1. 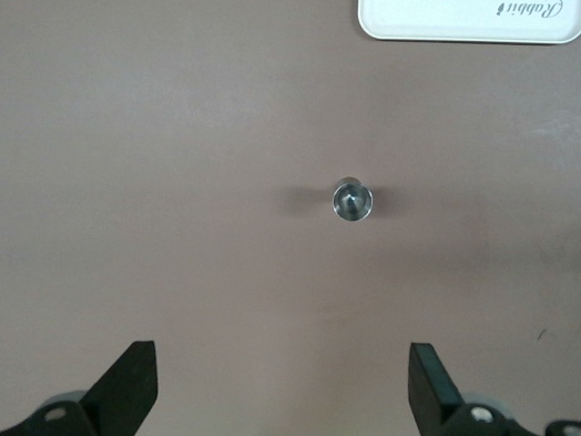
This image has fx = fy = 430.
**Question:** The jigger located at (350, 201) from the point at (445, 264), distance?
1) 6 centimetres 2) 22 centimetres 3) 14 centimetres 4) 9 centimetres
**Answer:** 2)

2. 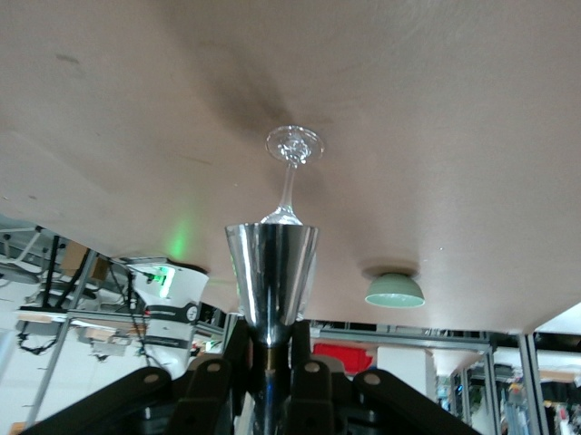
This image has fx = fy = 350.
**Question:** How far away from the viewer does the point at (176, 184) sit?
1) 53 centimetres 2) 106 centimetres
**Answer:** 1)

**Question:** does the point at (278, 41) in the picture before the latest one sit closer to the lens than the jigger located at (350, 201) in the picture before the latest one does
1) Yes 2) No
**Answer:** 2)

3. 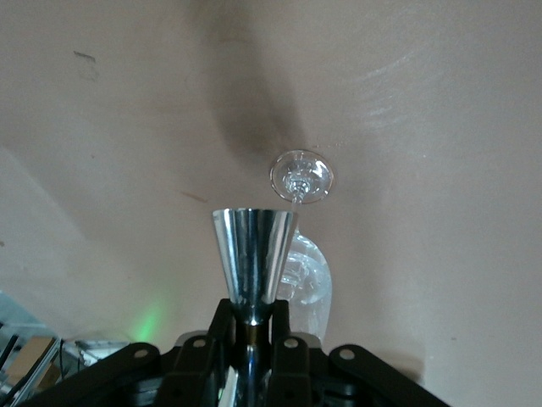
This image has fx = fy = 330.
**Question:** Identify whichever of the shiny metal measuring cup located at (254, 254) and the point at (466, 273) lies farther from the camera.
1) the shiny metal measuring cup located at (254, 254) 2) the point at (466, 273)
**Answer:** 2)

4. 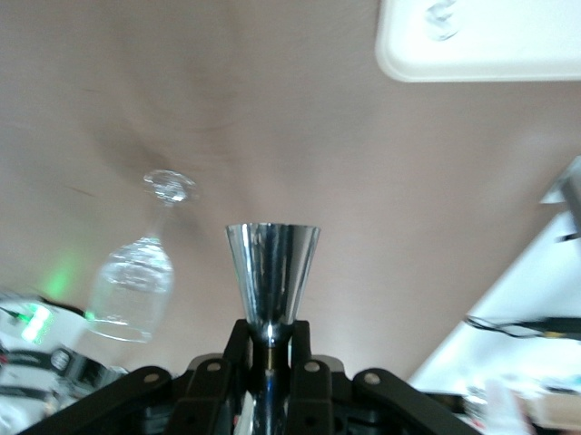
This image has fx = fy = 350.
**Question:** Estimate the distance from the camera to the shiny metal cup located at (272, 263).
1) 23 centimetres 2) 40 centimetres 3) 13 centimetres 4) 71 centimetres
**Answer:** 3)

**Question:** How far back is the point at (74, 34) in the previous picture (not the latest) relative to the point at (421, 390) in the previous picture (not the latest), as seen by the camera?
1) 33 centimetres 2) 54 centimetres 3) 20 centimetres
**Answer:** 3)

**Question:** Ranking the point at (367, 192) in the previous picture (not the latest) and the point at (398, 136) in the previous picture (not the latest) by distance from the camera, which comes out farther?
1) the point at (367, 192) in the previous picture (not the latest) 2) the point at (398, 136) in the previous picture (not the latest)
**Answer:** 1)

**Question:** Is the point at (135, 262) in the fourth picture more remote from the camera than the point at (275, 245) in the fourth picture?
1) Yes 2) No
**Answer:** 1)

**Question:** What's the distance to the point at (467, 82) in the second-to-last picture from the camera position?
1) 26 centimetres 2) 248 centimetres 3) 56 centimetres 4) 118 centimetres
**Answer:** 1)

